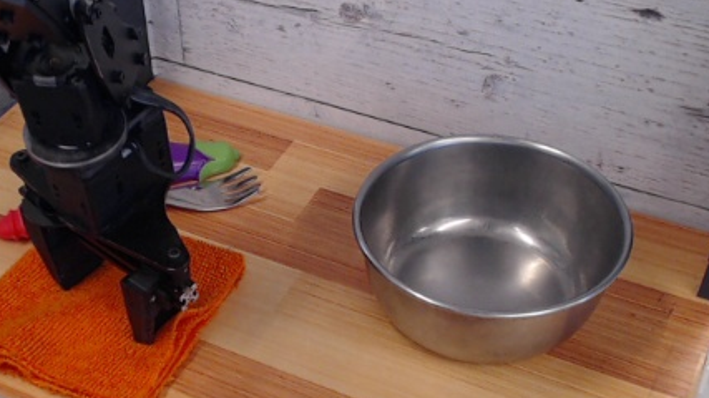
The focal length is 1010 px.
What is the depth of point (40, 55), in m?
0.363
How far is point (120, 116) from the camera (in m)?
0.391
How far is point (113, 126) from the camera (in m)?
0.387
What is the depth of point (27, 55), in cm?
36.3
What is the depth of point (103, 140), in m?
0.380
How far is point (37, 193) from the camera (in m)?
0.433
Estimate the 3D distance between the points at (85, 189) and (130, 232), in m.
0.030
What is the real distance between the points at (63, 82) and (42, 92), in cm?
1.1
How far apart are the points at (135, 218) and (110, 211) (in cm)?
1.4
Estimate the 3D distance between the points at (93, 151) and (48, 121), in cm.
1.9
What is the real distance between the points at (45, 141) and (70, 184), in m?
0.022
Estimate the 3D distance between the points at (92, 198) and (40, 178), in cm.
5.3
